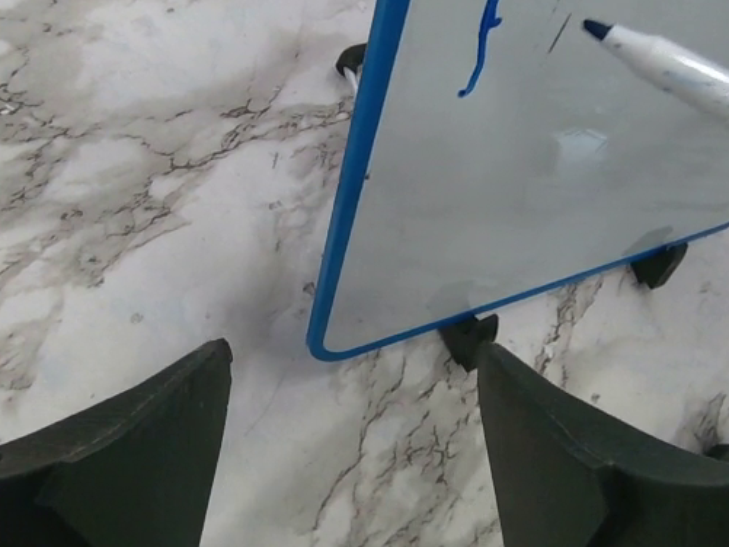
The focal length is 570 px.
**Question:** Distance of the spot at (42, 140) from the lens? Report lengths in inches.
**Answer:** It's 9.5 in away.

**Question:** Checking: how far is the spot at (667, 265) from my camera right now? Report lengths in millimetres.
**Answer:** Roughly 319 mm from the viewpoint.

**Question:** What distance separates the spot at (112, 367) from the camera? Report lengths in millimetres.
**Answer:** 226 mm from the camera.

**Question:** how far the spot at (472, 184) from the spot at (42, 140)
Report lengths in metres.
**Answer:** Roughly 0.180 m in a straight line.

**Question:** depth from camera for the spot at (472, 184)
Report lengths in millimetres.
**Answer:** Maybe 184 mm.

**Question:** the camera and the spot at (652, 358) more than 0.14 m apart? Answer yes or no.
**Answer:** Yes

